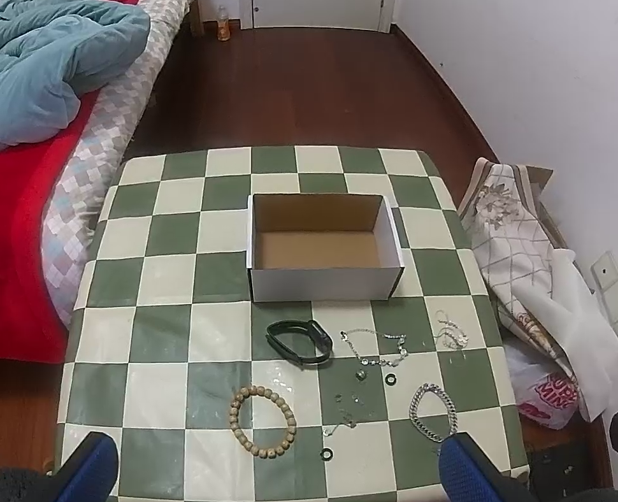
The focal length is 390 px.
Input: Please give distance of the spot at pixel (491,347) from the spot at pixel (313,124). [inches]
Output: About 48.5 in apart.
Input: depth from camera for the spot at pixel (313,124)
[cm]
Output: Roughly 150.4 cm from the viewpoint.
